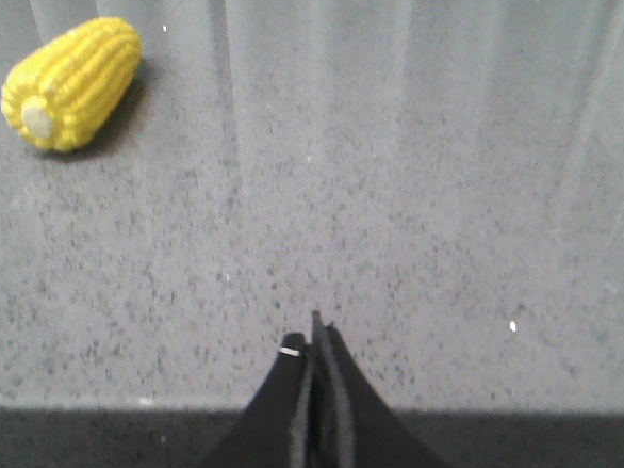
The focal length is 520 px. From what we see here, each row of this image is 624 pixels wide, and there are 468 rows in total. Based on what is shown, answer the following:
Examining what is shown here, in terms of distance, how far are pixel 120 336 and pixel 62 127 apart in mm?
145

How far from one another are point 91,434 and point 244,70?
322mm

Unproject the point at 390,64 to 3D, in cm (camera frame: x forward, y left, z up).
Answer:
(44.1, -6.6, 14.2)

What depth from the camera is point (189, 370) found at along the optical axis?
17.8cm

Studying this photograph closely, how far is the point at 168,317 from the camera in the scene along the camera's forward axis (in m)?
0.198

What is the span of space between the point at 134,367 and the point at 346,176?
0.153 m

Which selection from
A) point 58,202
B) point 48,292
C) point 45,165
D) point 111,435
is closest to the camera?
point 111,435

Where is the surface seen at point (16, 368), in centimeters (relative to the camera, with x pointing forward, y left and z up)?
(17.8, 10.0, -4.5)

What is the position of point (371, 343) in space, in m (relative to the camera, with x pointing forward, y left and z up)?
(0.189, -0.021, -0.039)

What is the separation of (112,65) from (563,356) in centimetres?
29.6

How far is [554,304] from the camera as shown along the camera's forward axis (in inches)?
8.15

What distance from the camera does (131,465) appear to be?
17.4 cm

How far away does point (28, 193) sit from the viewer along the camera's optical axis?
0.267 m

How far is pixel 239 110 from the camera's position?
1.177ft

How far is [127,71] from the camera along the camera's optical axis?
0.352 m

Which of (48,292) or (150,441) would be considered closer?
(150,441)

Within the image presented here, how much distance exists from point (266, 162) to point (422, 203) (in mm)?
91

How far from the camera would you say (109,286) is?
0.211 meters

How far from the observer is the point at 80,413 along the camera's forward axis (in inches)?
6.56

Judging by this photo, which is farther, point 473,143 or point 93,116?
point 473,143

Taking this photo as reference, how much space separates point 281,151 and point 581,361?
7.52 inches

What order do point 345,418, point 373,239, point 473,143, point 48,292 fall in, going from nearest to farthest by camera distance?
point 345,418, point 48,292, point 373,239, point 473,143
